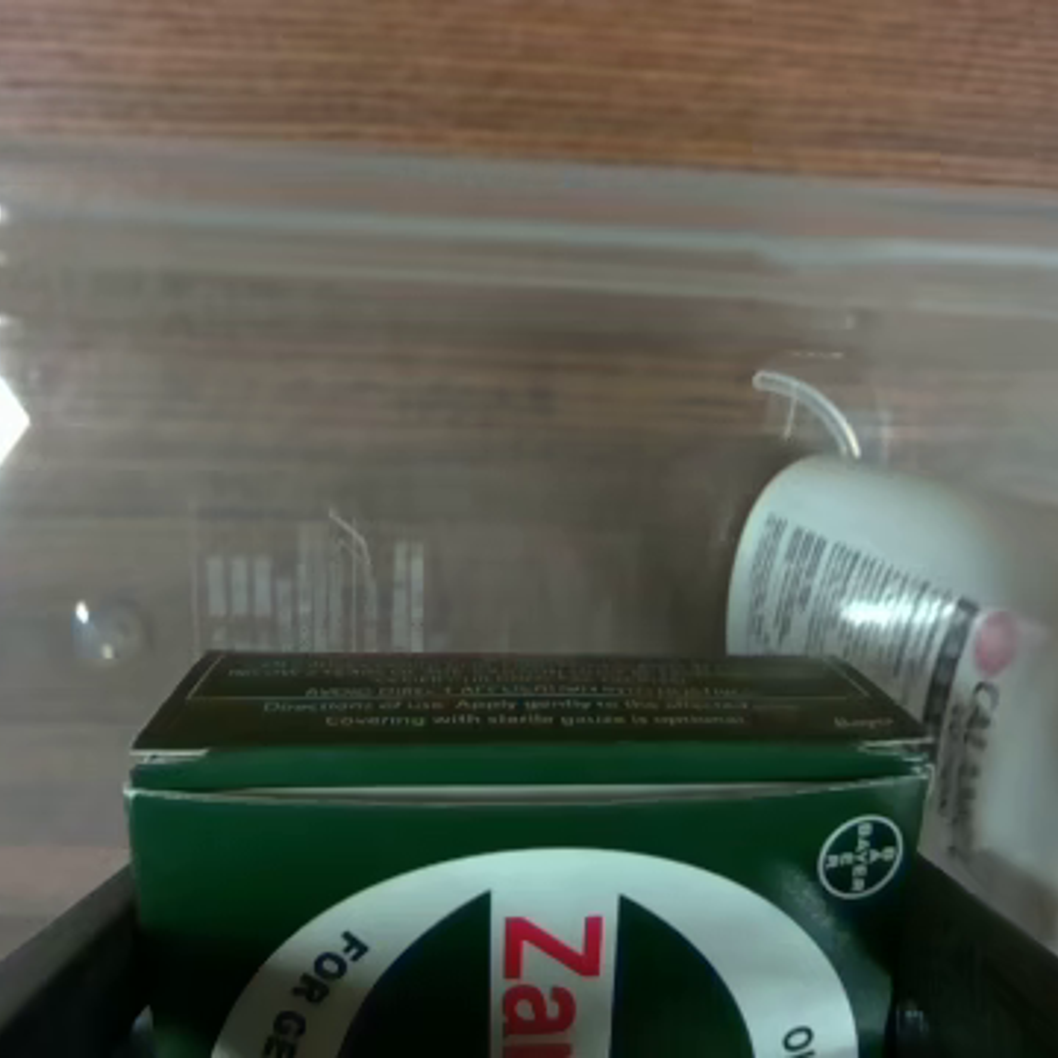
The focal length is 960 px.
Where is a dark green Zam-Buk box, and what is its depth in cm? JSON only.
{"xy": [509, 856], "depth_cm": 7.2}
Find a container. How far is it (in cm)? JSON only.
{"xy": [83, 401], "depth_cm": 16.8}
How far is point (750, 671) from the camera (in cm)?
8.9
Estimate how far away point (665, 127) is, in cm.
16.7
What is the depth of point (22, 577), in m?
0.173
